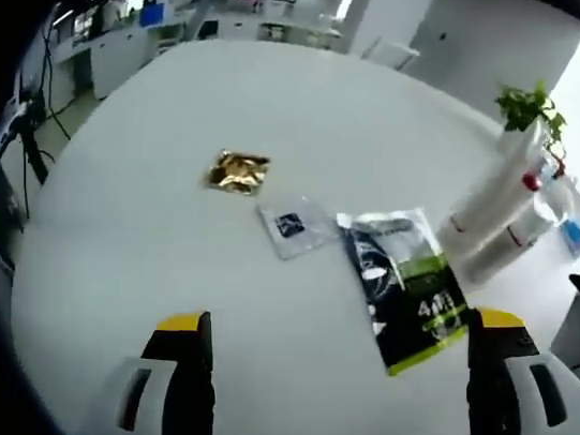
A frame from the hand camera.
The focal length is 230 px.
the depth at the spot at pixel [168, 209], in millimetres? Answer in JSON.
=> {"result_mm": 205}
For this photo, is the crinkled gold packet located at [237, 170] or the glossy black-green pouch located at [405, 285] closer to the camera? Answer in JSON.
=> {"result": "glossy black-green pouch"}
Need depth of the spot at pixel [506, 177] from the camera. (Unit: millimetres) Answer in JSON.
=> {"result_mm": 136}
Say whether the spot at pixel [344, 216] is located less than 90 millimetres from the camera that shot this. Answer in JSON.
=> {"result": false}
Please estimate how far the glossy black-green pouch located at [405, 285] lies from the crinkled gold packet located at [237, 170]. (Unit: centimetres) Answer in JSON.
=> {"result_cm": 21.3}
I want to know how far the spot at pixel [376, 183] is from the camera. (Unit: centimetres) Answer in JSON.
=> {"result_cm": 27.4}
